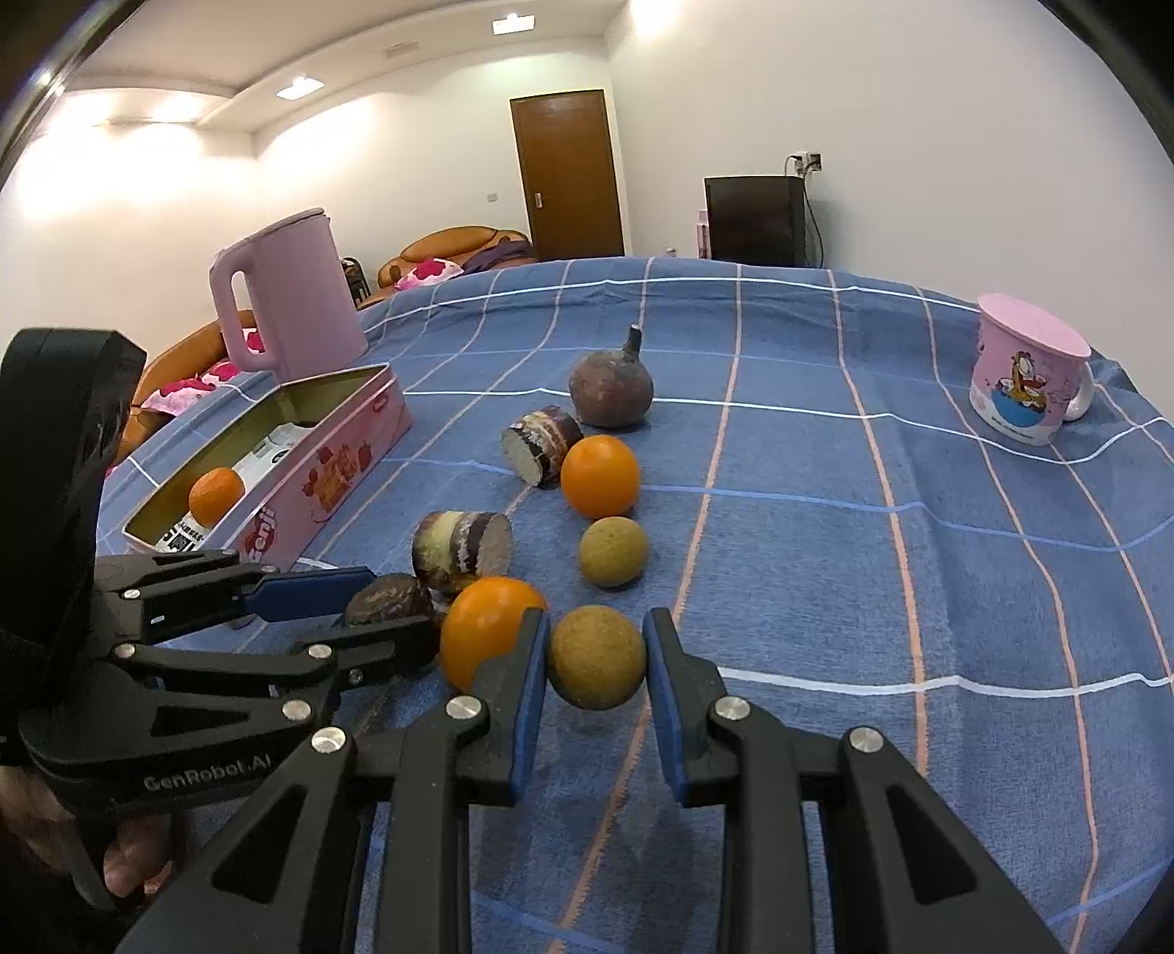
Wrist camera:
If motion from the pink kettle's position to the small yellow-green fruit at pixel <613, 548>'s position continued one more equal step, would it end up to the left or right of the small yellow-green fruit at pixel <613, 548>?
Right

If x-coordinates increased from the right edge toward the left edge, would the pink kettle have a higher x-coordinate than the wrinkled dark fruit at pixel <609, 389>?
Yes

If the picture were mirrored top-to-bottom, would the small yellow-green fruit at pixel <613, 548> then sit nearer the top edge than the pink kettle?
Yes

